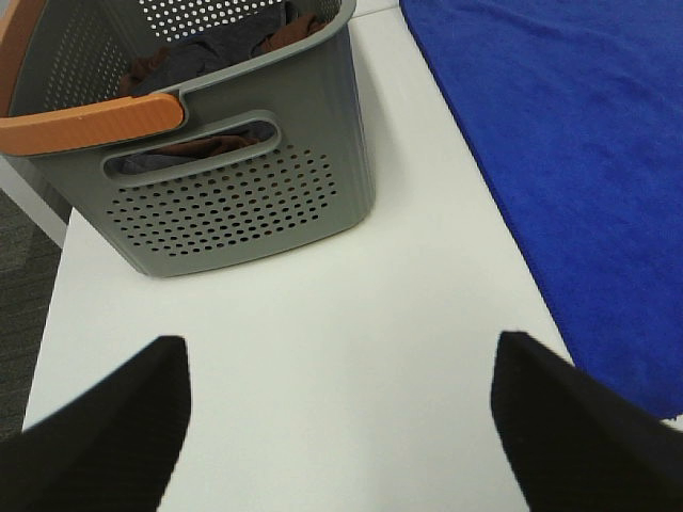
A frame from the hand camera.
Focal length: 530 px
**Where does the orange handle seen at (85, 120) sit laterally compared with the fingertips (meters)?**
Left: 0.147 m.

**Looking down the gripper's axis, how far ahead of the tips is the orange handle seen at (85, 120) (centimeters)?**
21.8 cm.

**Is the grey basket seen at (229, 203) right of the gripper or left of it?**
Left.

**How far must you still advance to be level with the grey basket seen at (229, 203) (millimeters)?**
283 mm.

